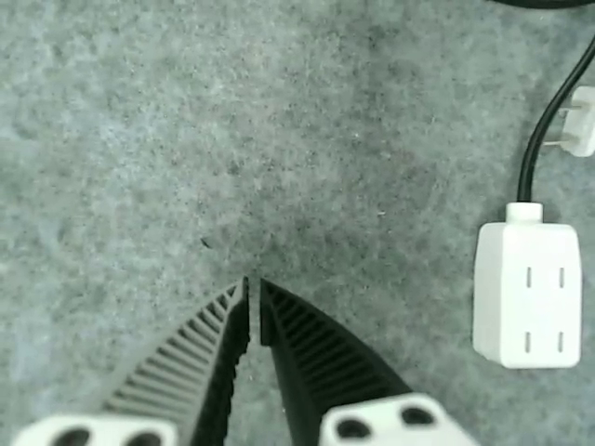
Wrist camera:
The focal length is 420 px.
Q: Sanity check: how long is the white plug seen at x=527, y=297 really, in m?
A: 0.057 metres
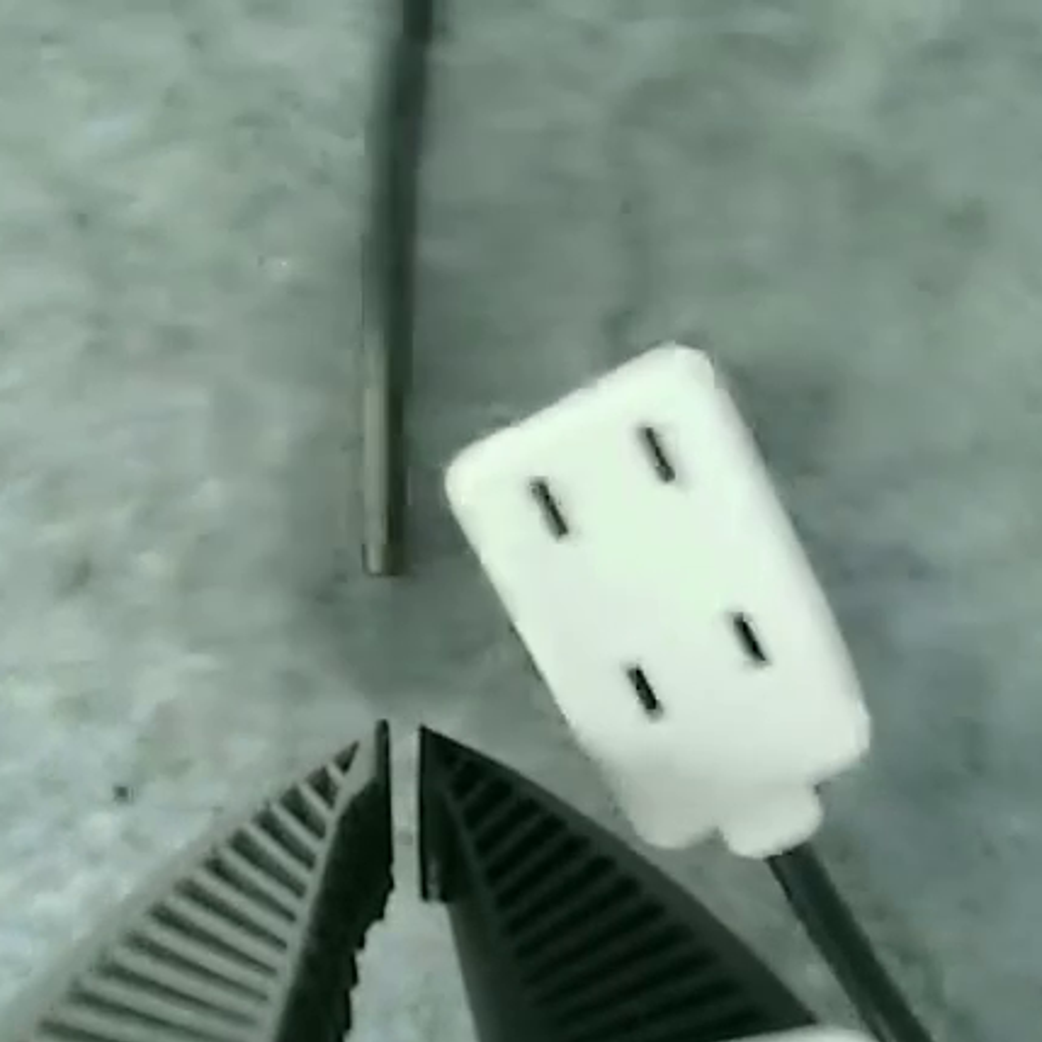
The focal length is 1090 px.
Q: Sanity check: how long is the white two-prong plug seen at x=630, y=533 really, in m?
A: 0.056 metres
